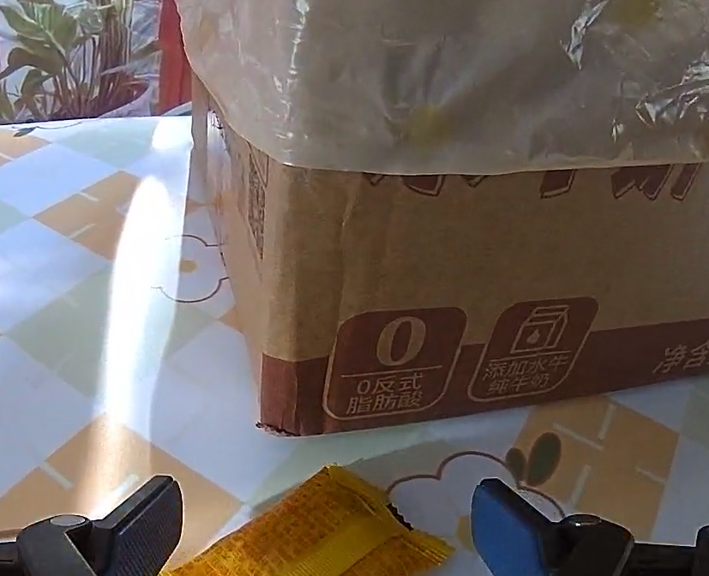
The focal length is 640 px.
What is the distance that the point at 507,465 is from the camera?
190mm

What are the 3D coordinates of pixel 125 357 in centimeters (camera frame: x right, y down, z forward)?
(-7.6, 2.3, 20.3)

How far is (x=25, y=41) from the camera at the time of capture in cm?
67.6

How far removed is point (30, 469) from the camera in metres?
0.164

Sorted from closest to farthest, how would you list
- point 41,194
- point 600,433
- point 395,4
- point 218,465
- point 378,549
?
point 395,4 < point 378,549 < point 218,465 < point 600,433 < point 41,194

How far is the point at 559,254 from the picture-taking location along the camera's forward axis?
0.526 feet

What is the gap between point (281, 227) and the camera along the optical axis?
137 millimetres

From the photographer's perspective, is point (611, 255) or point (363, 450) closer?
point (611, 255)

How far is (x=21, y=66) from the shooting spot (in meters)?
0.691

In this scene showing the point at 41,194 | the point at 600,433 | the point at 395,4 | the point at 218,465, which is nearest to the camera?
the point at 395,4

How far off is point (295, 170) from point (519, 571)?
89mm

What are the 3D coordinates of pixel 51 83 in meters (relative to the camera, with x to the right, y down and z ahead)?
(-0.390, -0.274, 0.743)

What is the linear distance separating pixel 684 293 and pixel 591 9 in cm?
11.0

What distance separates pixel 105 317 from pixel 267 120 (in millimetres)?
124

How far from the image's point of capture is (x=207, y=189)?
271 mm

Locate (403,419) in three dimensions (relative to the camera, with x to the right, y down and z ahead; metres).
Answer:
(0.015, 0.039, 0.189)

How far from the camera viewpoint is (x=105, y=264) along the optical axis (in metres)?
0.238

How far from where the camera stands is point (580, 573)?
80 mm

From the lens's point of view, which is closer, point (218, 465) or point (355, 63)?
point (355, 63)

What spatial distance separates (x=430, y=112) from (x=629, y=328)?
0.364ft

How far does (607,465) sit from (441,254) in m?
0.102

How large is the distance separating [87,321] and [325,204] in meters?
0.123

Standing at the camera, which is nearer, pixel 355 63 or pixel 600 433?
pixel 355 63
